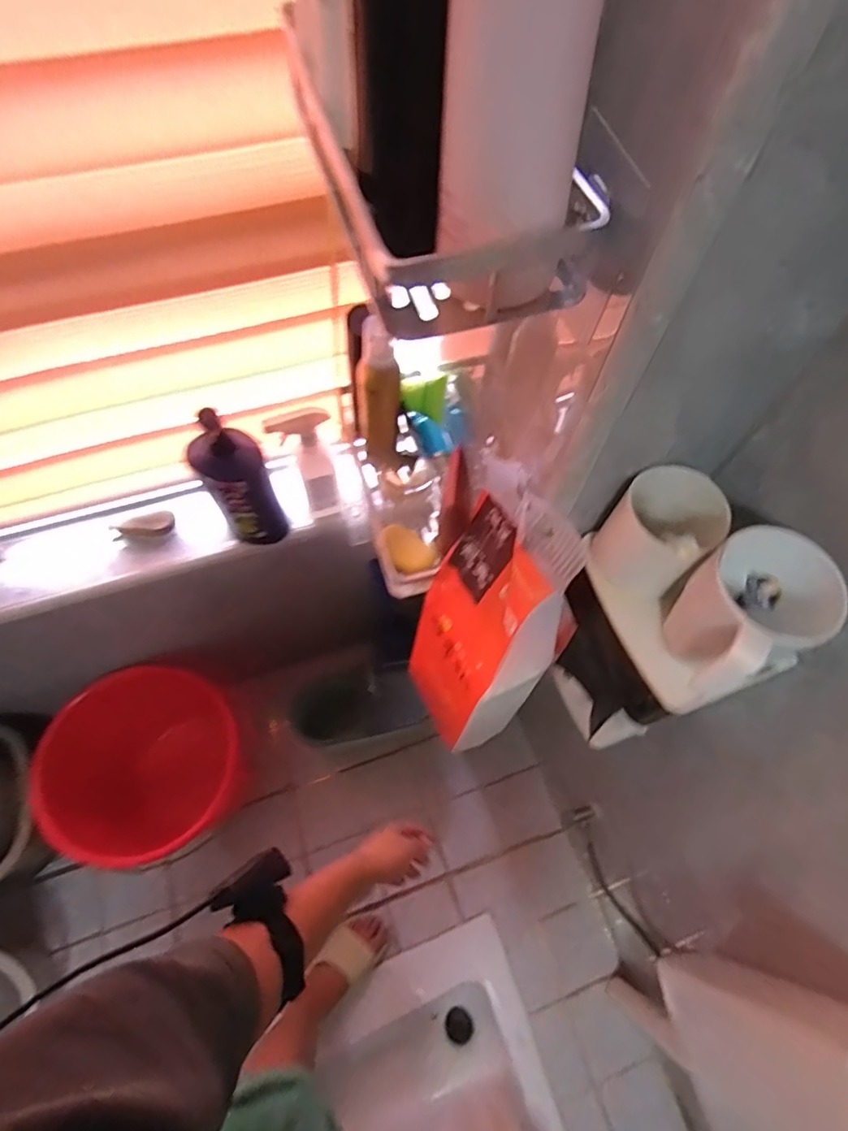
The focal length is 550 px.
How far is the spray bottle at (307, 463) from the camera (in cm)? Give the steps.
Opposite edges: (292, 412), (320, 518)
Actual size ~ 16.0 cm
Size in the image = sqrt((320 - 292)**2 + (518 - 412)**2) = 110 px
Distance from the camera = focal length * actual size / size in the image = 550 * 16.0 / 110 = 80.0 cm
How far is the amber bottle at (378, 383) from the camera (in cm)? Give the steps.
Opposite edges: (377, 316), (377, 469)
Actual size ~ 18.0 cm
Size in the image = 469 - 316 = 153 px
Distance from the camera = focal length * actual size / size in the image = 550 * 18.0 / 153 = 64.7 cm
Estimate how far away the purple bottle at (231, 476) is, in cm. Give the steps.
Opposite edges: (197, 412), (282, 540)
Actual size ~ 22.2 cm
Size in the image = sqrt((282 - 197)**2 + (540 - 412)**2) = 154 px
Distance from the camera = focal length * actual size / size in the image = 550 * 22.2 / 154 = 79.3 cm
